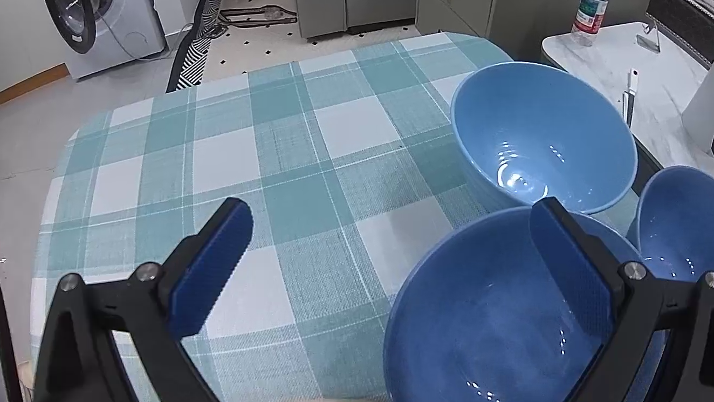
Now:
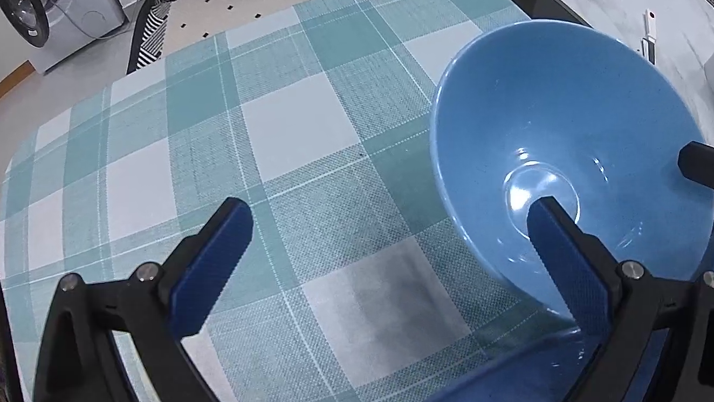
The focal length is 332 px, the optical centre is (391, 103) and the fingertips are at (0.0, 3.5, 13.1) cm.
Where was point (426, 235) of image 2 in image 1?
[443, 196]
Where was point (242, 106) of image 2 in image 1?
[315, 111]
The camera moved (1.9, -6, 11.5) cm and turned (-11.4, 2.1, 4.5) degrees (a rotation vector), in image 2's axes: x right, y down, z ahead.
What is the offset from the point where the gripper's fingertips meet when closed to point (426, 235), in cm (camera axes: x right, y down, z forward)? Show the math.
Same point in image 1: (443, 196)
Lens distortion: small
Corrected for the turn = (443, 196) rotated by (11.4, -2.1, -4.5) degrees = (433, 124)
Disparity in y = 124 - 235 = -111 px
Pixels from centre = 124 - 103 = 21 px
Depth = (focal length * move down - pixels from centre * move ahead) / disparity = (332 * (-6) - 21 * 11.5) / (-111) = (-1992 - 241.5) / (-111) = -2233.5 / (-111) = 20.1 cm
Right of the camera ~ 2.3 cm
Down from the camera ~ 8.5 cm
Offset = (right, down, depth) - fingertips = (2.3, 8.5, 20.1) - (0.0, 3.5, 13.1) = (2.3, 5.0, 7.0) cm
Between the fingers? no
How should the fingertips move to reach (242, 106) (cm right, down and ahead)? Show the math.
Same point in image 1: (315, 111)
Lens distortion: too large to triangulate
Depth by eye ~ 25.4 cm
Right of the camera ~ -12.3 cm
Down from the camera ~ 0.2 cm
Offset = (right, down, depth) - fingertips = (-12.3, 0.2, 25.4) - (0.0, 3.5, 13.1) = (-12.3, -3.3, 12.3) cm
Between the fingers? no
